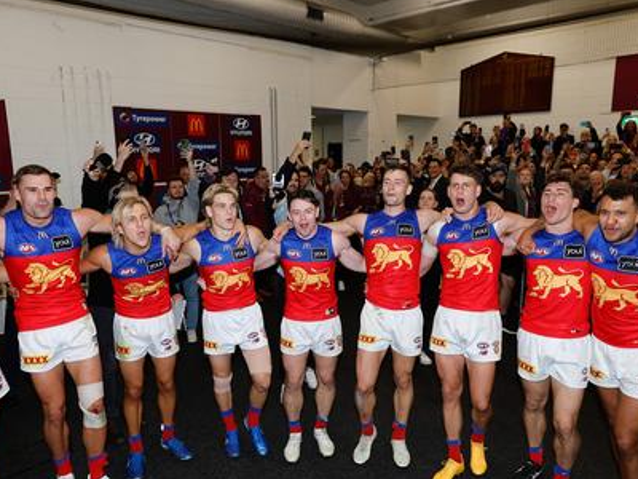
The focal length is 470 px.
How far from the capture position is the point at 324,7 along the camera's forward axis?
11242mm

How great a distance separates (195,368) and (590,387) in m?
4.22

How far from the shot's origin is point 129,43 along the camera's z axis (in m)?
9.74

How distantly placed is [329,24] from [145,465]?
1052 cm

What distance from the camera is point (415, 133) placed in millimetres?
18083

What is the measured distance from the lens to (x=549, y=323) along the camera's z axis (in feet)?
10.6

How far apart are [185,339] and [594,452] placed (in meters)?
4.62

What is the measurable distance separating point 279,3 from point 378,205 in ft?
16.3

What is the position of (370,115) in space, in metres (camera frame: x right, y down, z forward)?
(1.58, -3.91, 15.29)

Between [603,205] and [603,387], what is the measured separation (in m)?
1.15

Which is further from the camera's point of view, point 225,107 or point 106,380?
point 225,107

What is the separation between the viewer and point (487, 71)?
16.1m

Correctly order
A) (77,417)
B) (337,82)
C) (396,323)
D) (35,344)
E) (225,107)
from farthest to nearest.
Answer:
(337,82) → (225,107) → (77,417) → (396,323) → (35,344)

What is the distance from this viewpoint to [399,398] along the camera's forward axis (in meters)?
3.70

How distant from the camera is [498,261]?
3.54m

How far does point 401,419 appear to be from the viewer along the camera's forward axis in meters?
3.72

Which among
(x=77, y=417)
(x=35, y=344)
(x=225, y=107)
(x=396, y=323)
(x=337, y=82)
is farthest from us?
(x=337, y=82)

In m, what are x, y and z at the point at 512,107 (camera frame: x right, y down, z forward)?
(6.14, -4.23, 15.99)

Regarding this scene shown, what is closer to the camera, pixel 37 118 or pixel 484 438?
pixel 484 438

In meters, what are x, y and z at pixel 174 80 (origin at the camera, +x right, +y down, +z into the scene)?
(-3.31, -3.61, 10.55)

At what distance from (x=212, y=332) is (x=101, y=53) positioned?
813cm

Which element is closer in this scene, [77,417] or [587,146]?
[77,417]

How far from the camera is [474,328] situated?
344 cm
